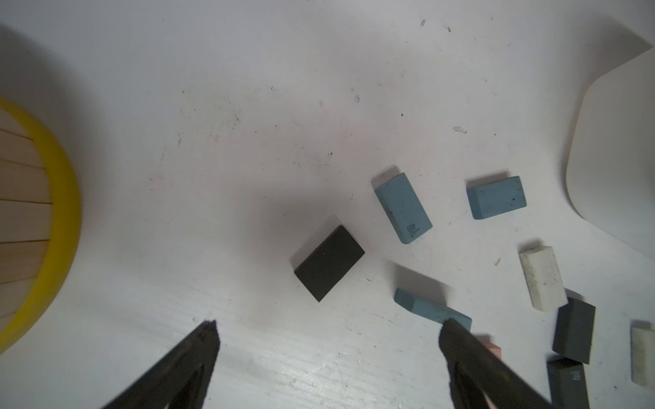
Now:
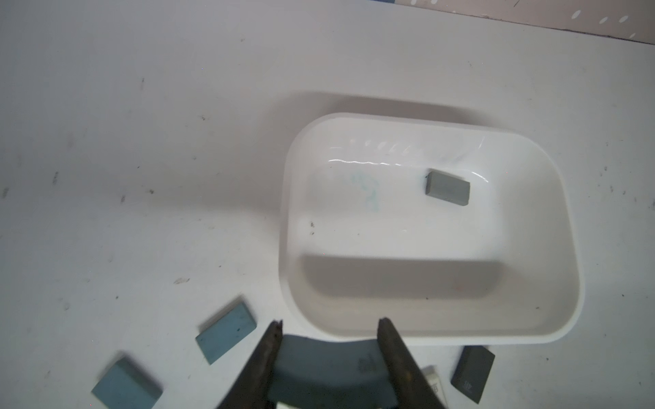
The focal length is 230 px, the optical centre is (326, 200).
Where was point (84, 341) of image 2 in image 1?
[366, 141]
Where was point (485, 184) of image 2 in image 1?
out of view
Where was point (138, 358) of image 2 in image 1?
[410, 183]
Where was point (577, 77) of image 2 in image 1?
out of view
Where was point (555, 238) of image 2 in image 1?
out of view
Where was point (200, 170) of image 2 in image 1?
[493, 33]
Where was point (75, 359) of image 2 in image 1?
[356, 154]
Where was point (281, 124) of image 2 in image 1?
[571, 28]
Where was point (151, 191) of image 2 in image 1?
[448, 30]
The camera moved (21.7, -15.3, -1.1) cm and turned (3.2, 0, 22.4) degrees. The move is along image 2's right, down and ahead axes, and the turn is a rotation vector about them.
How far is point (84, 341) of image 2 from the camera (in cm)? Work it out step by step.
Same point in image 1: (366, 141)
Lens distortion: small, but non-square pixels can throw off triangulation
Depth ≈ 19.2 cm
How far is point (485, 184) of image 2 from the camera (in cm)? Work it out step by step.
Same point in image 1: out of view, so can't triangulate
Depth ≈ 26.1 cm
